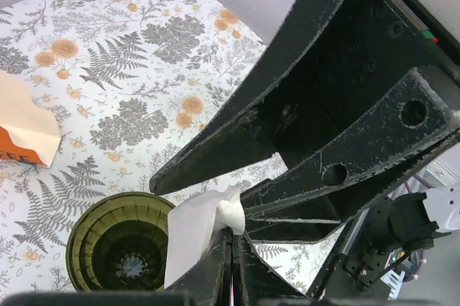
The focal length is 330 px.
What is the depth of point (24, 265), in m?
0.421
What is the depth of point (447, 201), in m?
0.469
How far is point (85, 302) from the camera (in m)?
0.034
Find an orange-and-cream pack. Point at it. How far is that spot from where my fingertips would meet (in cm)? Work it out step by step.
Where the fingertips would meet: pixel (231, 236), depth ≈ 14.9 cm
Orange-and-cream pack: pixel (5, 127), depth ≈ 42.8 cm
Ahead = object depth - fingertip depth = 42.8 - 14.9 = 27.9 cm
Right of the fingertips ≈ -30.2 cm
Down from the fingertips ≈ -10.6 cm
Straight-line distance = √(ahead² + right² + down²) = √(27.9² + (-30.2)² + (-10.6)²) = 42.5 cm
